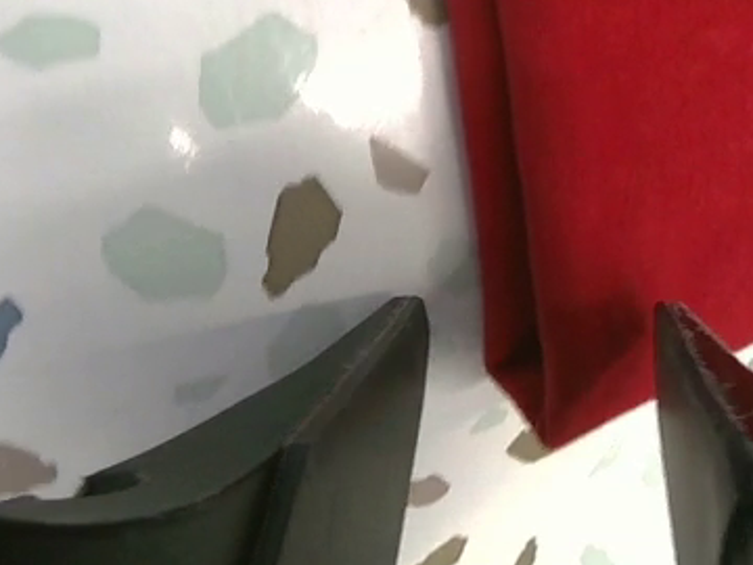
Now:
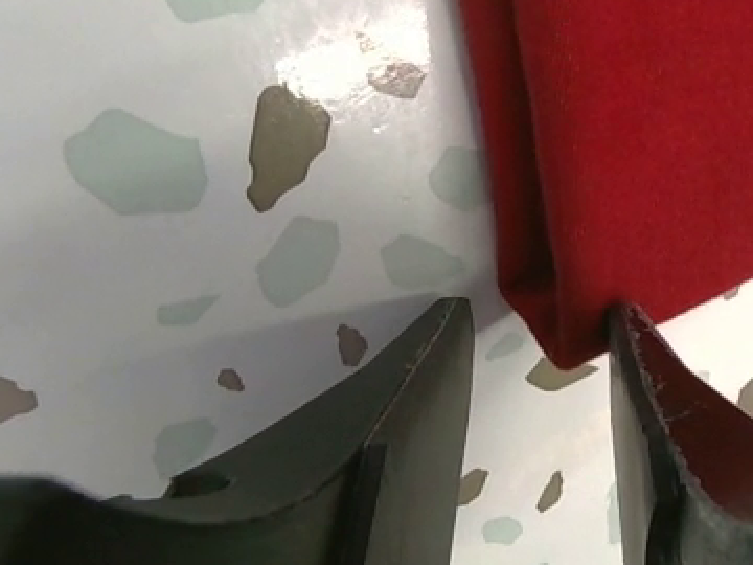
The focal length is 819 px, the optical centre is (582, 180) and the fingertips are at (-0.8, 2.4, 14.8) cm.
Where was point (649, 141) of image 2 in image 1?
[630, 232]
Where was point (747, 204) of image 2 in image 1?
[717, 288]
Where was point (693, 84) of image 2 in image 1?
[669, 182]
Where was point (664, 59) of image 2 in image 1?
[643, 161]
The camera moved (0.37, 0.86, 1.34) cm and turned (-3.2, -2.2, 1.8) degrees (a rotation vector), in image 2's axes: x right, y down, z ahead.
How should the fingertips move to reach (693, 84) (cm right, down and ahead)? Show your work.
In image 1: (669, 182)
Lens distortion: small
Corrected for the turn = (669, 182) rotated by (3.2, 2.2, -1.8) degrees = (700, 133)
Disparity in y = 133 - 84 = 49 px
Pixels from centre = 133 - 180 = -47 px
Depth = (focal length * move down - pixels from centre * move ahead) / disparity = (819 * 0.86 - (-47) * 1.34) / 49 = (704.34 - (-62.98)) / 49 = 767.32 / 49 = 15.7 cm
Right of the camera = (x - centre x) * depth / focal length = (693 - 582) * 15.7 / 819 = 2.1 cm
Down from the camera = (y - centre y) * depth / focal length = (84 - 180) * 15.7 / 819 = -1.8 cm
Offset = (right, down, depth) - fingertips = (2.1, -1.8, 15.7) - (-0.8, 2.4, 14.8) = (2.9, -4.2, 0.9) cm
Would the fingertips close on that exact spot? no
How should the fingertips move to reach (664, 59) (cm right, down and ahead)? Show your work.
In image 1: (643, 161)
Lens distortion: small
Corrected for the turn = (643, 161) rotated by (3.2, 2.2, -1.8) degrees = (674, 113)
Disparity in y = 113 - 59 = 54 px
Pixels from centre = 113 - 180 = -67 px
Depth = (focal length * move down - pixels from centre * move ahead) / disparity = (819 * 0.86 - (-67) * 1.34) / 54 = (704.34 - (-89.78)) / 54 = 794.12 / 54 = 14.7 cm
Right of the camera = (x - centre x) * depth / focal length = (664 - 582) * 14.7 / 819 = 1.5 cm
Down from the camera = (y - centre y) * depth / focal length = (59 - 180) * 14.7 / 819 = -2.2 cm
Offset = (right, down, depth) - fingertips = (1.5, -2.2, 14.7) - (-0.8, 2.4, 14.8) = (2.3, -4.6, -0.1) cm
Would the fingertips close on that exact spot? no
